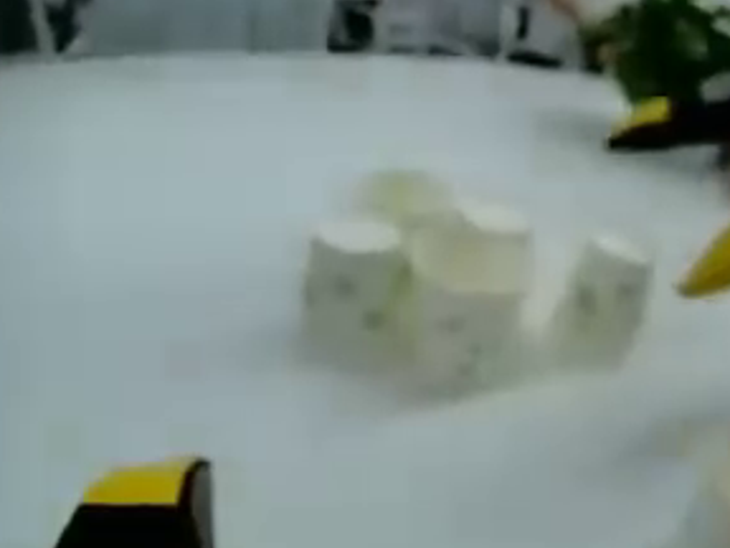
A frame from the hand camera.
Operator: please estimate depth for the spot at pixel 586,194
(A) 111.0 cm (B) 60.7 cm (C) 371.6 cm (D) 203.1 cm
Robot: (B)
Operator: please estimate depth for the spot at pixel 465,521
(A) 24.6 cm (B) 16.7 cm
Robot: (A)
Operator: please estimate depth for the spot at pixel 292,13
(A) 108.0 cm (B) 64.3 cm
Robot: (A)
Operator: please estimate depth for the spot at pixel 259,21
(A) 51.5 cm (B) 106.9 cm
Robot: (B)
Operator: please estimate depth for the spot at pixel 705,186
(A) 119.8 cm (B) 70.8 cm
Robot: (B)
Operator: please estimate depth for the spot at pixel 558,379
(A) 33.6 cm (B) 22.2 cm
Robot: (A)
